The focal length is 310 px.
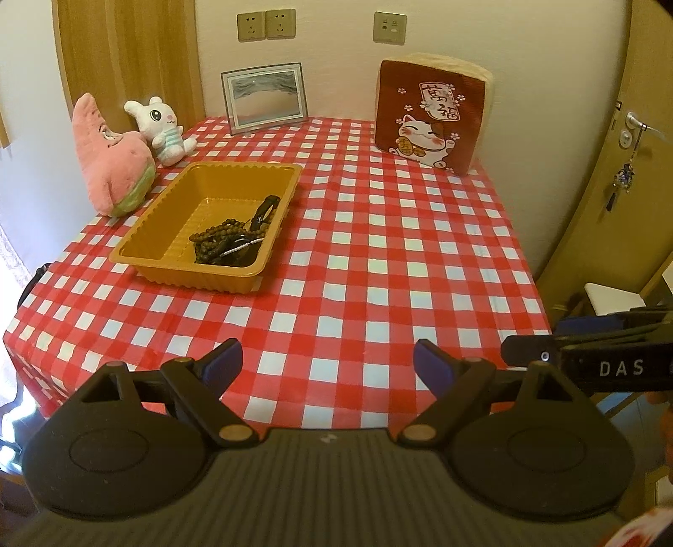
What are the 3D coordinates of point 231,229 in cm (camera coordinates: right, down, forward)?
(-14.2, -5.5, 44.8)

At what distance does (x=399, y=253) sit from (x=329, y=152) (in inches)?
14.03

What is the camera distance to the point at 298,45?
0.72m

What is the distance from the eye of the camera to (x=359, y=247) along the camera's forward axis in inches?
18.00

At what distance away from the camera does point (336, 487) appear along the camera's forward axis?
0.04 m

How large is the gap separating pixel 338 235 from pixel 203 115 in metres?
0.73

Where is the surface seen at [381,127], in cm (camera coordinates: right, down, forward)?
(12.3, -31.7, 66.3)

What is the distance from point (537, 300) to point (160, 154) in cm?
77.2

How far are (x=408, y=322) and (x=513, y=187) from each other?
84.0 centimetres

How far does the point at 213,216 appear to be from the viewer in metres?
0.51

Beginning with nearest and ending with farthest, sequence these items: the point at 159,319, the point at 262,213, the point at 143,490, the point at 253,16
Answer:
the point at 143,490 < the point at 159,319 < the point at 262,213 < the point at 253,16

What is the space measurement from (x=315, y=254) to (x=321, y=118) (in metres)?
0.60

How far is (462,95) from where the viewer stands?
511 millimetres

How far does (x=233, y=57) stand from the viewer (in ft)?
2.48

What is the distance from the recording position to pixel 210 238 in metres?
0.41

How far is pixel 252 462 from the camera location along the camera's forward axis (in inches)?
1.99

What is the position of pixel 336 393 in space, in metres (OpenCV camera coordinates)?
(0.009, 0.126, 0.292)

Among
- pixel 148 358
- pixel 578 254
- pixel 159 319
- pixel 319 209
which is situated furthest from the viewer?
pixel 578 254

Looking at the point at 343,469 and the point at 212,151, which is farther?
the point at 212,151

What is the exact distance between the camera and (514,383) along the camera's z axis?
3.14 inches

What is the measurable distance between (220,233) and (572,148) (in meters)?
1.07

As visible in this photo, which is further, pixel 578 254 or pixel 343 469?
pixel 578 254

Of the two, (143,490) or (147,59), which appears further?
(147,59)
